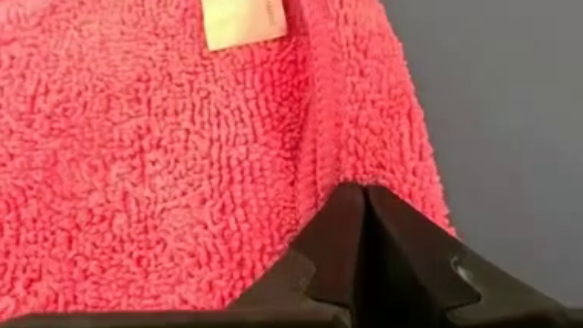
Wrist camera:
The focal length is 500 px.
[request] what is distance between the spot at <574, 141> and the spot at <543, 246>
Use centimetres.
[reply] 2.8
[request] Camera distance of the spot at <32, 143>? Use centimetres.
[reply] 13.7
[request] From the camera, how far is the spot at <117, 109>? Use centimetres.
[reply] 13.8
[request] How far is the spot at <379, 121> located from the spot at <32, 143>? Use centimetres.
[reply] 9.3
